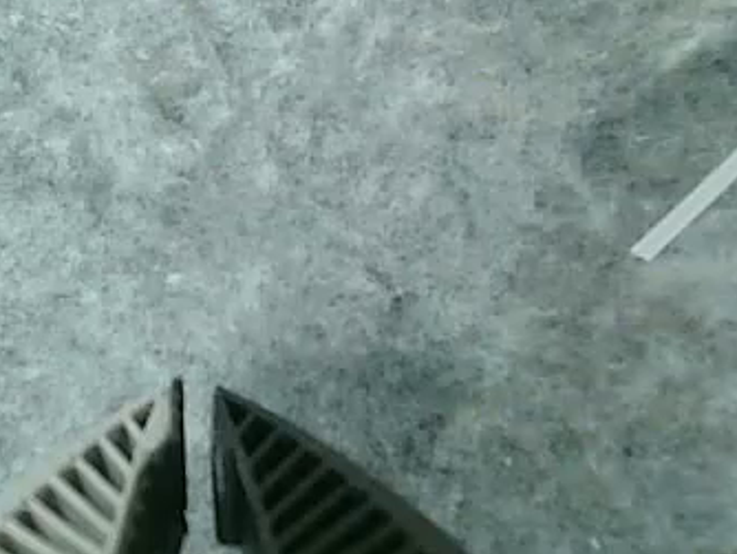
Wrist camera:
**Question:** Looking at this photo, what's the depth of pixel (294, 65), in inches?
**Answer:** 6.1

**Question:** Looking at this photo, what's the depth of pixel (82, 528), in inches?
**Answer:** 4.1

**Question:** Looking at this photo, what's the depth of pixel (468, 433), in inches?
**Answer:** 5.6

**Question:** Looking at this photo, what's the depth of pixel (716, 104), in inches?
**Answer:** 6.1

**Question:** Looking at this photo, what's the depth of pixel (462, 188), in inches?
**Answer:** 6.0

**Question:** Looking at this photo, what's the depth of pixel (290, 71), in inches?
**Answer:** 6.1

